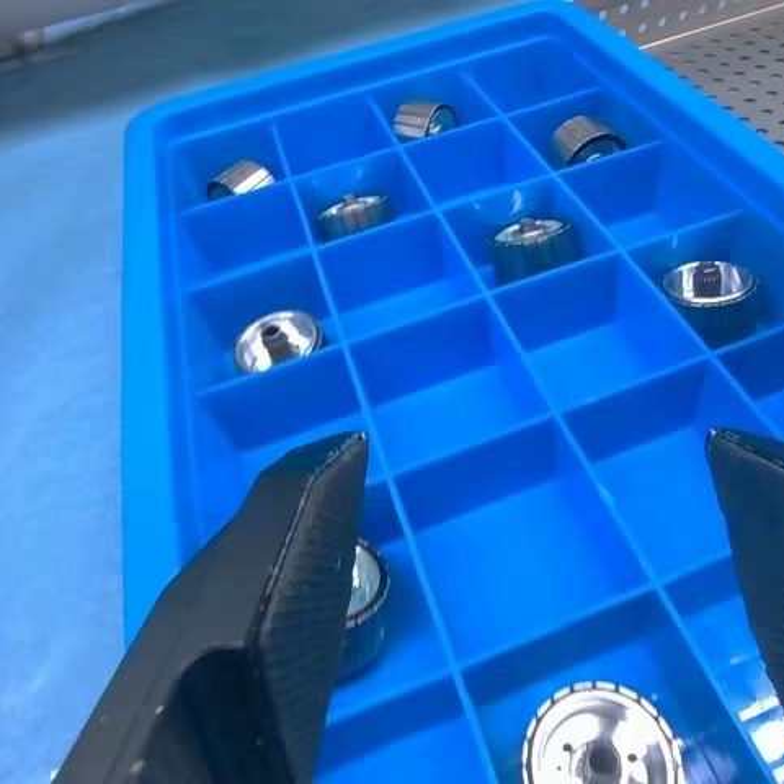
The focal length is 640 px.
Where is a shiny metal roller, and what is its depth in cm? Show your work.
Location: (593, 734)
Opposite edges: (528, 732), (670, 732)
Size in pixels = 670 - 528 = 142 px
Real size ~ 3.1 cm
Distance from the camera = focal length * real size / size in pixels = 640 * 3.1 / 142 = 14.0 cm
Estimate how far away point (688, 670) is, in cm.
14.4
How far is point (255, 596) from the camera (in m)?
0.064
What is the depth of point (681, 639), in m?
0.144
